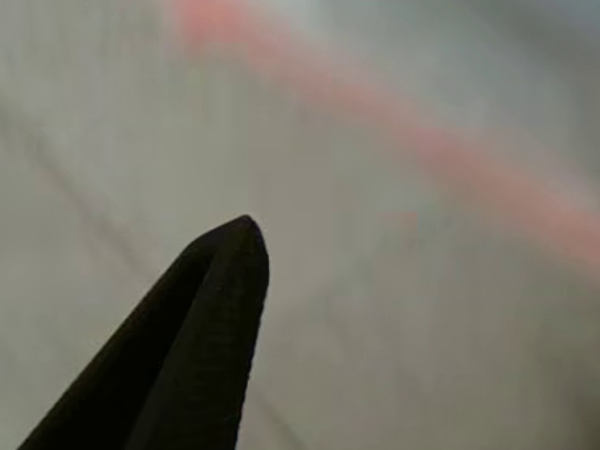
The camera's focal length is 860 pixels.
What is the direct line distance between the point at x=378, y=405 and the point at x=582, y=328, in cm? No need to be exact. 16 centimetres
What's the z-distance of the point at x=346, y=289 from the camera, in cm? No need to be exact. 62 centimetres
Depth reading at the point at x=268, y=444, in cm? No need to be exact. 66 centimetres
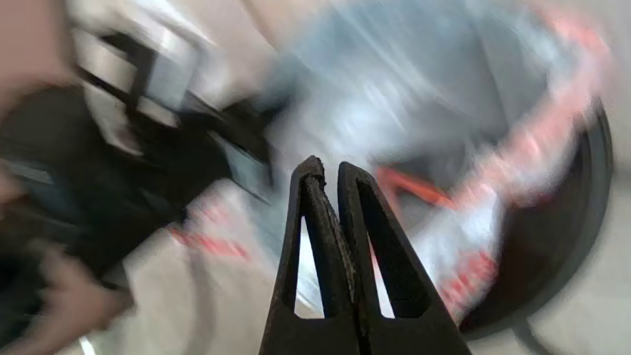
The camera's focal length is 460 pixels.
What is the direct line distance between the point at x=21, y=63 and the point at x=229, y=46, in cm? No need to be exact. 35 centimetres
What's the z-distance of the point at x=622, y=204 from the camera, in cm? No need to be exact. 50 centimetres
Depth reading at the point at x=8, y=13, in cm? No need to be exact. 71 centimetres
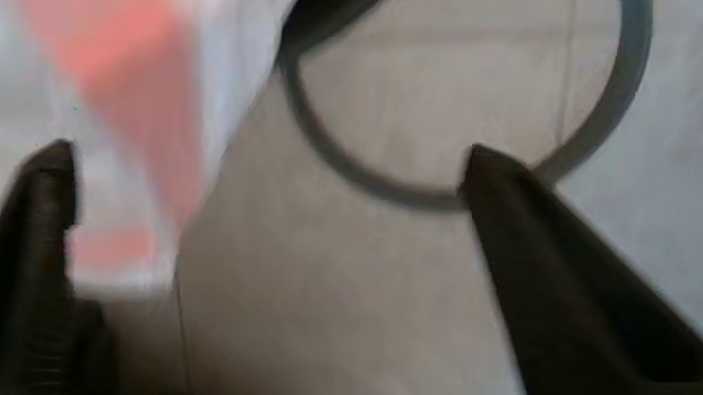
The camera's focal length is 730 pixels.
What is the direct line distance between the bin at x=620, y=33 and the point at x=416, y=89, in cm? No need to be exact. 15 centimetres
What's the z-distance of the bin at x=620, y=33 from the camera, in cm? No need to be exact. 56 centimetres
Depth reading at the point at x=514, y=105, in cm? No need to be exact. 58 centimetres
